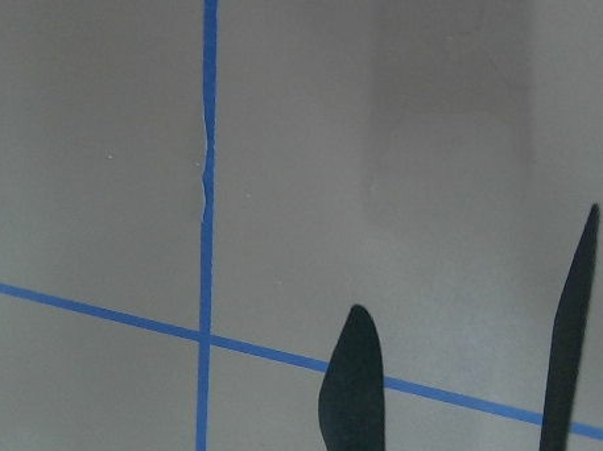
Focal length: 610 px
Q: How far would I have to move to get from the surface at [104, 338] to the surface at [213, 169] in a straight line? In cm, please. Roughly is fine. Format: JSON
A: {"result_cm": 20}
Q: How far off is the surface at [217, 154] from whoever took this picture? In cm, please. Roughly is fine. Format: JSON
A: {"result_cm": 44}
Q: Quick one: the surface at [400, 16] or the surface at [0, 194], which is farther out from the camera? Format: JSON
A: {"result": "surface at [0, 194]"}
